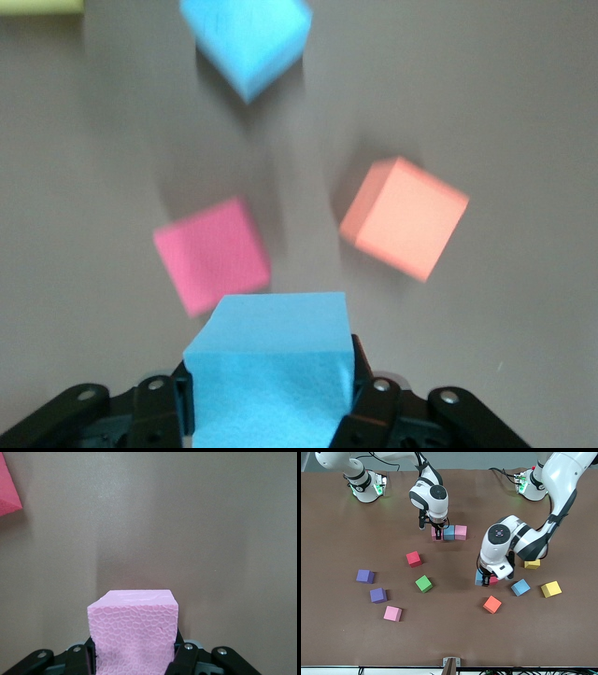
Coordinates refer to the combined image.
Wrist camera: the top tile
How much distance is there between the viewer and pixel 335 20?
28.6 centimetres

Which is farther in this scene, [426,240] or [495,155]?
[495,155]

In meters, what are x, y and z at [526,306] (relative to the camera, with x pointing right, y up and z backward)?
(0.206, -0.072, -0.329)

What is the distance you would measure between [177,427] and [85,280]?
24.9 centimetres

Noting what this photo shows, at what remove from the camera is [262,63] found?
0.772 feet

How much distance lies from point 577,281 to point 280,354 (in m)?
0.34

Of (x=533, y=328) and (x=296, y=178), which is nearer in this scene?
(x=296, y=178)

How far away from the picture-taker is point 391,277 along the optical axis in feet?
1.03

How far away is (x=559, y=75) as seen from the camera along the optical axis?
12.10 inches

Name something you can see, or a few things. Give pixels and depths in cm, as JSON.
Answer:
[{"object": "light blue block", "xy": [271, 372], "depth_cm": 11.6}, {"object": "red block", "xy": [212, 254], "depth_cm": 23.9}]

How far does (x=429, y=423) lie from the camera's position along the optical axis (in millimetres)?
103

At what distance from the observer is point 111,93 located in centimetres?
27.7

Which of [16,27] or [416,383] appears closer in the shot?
[16,27]

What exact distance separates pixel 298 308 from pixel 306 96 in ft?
0.64

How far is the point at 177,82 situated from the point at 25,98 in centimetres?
11.4

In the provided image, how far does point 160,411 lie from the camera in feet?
0.31

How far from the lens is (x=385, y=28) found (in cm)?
29.0

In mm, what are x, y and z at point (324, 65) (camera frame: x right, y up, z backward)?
(18, 130, -289)
